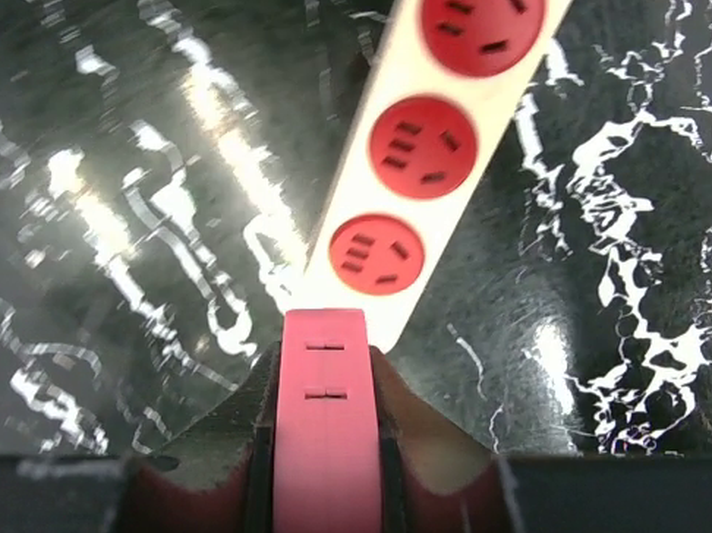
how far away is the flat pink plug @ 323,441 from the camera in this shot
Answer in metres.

About 0.092 m.

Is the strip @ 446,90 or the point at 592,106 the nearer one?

the strip @ 446,90

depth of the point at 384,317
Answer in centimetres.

About 23.5 cm from the camera.

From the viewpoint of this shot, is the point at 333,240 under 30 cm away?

Yes

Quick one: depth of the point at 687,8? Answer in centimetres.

Looks like 19.5 cm.

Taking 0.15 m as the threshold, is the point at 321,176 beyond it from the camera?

Yes

